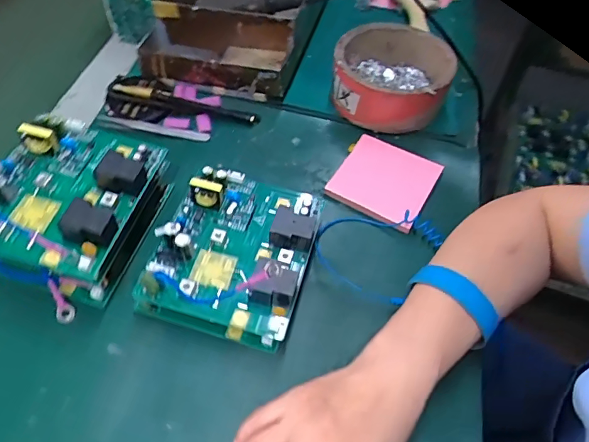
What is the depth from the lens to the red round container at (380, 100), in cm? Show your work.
Edges: (333, 70), (457, 70)
True span across the line of sight ≈ 13.8 cm
Span in pixels = 457 − 333 = 124 px
Focal length ≈ 470 px
Distance from the camera = focal length × true span ÷ span in pixels = 470 × 13.8 ÷ 124 = 52.3 cm
